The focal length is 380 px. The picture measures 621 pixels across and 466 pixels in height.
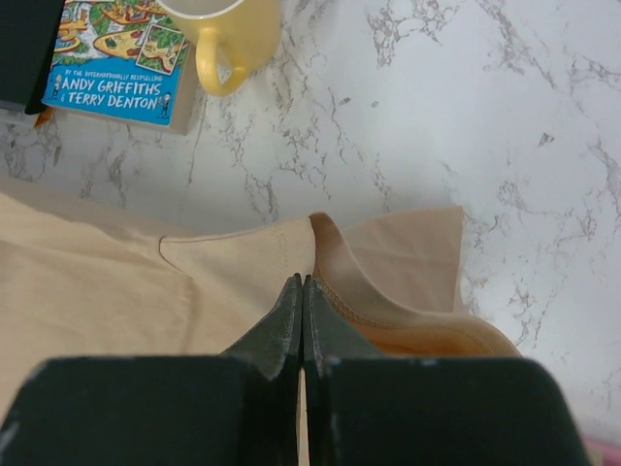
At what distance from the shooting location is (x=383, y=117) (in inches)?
12.84

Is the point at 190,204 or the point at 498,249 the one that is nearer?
the point at 498,249

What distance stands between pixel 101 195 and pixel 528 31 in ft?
1.319

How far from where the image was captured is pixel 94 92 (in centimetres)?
32.9

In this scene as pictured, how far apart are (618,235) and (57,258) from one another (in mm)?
485

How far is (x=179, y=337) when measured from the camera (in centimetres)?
33.5

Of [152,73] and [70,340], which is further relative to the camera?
[70,340]

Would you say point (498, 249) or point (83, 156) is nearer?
point (498, 249)

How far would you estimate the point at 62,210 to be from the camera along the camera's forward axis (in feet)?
1.023

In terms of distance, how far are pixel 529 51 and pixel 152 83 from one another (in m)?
0.319

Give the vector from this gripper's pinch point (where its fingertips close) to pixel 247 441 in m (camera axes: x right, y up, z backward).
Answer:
(-0.004, -0.001, 0.110)

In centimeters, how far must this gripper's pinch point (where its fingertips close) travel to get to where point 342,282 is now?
3.3

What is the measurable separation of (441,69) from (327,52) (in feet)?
0.327

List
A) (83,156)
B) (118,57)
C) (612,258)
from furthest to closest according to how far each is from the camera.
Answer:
(83,156)
(118,57)
(612,258)

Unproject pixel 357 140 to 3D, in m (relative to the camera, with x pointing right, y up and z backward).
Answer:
(0.042, 0.081, -0.328)

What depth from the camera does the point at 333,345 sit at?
84 mm

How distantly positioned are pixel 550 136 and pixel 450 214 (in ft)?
0.345

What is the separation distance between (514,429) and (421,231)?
0.283 metres

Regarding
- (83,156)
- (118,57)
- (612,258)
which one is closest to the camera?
(612,258)

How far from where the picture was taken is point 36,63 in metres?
0.331

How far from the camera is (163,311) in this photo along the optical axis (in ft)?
1.106

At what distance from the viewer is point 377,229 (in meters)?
0.298

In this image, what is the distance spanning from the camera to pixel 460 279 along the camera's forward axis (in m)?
0.315

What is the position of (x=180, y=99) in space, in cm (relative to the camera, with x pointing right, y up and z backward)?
(-10.9, 11.5, -32.2)

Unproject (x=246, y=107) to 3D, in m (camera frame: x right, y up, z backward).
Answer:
(-0.055, 0.113, -0.339)

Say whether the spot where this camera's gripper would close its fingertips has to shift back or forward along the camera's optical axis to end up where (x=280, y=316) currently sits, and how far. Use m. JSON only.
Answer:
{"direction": "back", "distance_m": 0.045}

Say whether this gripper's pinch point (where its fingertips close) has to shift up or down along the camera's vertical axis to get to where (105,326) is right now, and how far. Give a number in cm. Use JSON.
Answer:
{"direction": "down", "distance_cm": 6.4}
